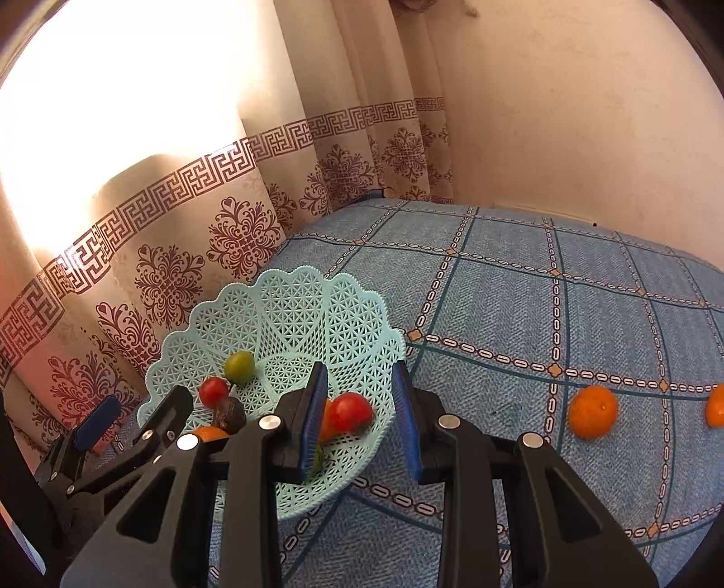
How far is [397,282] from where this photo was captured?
29.4 centimetres

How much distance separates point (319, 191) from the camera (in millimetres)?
466

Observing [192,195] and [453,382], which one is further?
[192,195]

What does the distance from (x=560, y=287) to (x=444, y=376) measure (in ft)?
0.553

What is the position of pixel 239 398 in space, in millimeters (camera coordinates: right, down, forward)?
(-106, 89, 220)

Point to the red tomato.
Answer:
[351, 411]

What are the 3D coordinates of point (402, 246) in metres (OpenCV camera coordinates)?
(0.054, -0.065, 0.345)

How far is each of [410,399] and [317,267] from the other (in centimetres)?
27.7

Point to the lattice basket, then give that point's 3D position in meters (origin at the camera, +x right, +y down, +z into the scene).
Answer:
(290, 307), at (-0.066, 0.009, 0.260)

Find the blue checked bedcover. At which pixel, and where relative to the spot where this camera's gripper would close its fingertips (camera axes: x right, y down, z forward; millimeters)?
(521, 289), offset (164, -46, 122)

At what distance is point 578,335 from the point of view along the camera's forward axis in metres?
0.192

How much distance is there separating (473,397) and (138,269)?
417mm

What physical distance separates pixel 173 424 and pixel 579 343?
11.79 inches

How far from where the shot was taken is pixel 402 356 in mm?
163

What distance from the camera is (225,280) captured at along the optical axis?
0.411 meters

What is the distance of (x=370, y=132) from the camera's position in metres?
0.541

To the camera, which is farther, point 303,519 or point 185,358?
point 185,358

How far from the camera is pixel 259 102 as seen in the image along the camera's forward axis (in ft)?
1.129

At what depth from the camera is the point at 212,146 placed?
0.959 ft

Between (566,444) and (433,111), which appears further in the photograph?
(433,111)
